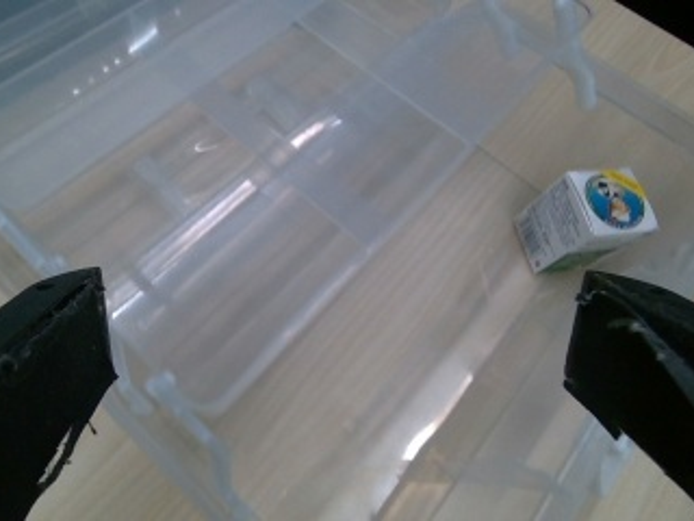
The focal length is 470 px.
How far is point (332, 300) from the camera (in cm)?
31.4
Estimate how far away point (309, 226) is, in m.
0.334
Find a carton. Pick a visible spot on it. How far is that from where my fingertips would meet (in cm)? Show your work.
Where the fingertips would meet: at (335, 292), depth: about 11.4 cm
Carton: at (582, 218), depth: about 28.6 cm
Forward = object depth - fingertip depth = 28.6 - 11.4 = 17.2 cm
Right of the fingertips: about 16.6 cm
Down from the fingertips: about -3.4 cm
Total distance = sqrt(forward^2 + right^2 + down^2) = sqrt(17.2^2 + 16.6^2 + (-3.4)^2) = 24.1 cm
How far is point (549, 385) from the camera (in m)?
0.305
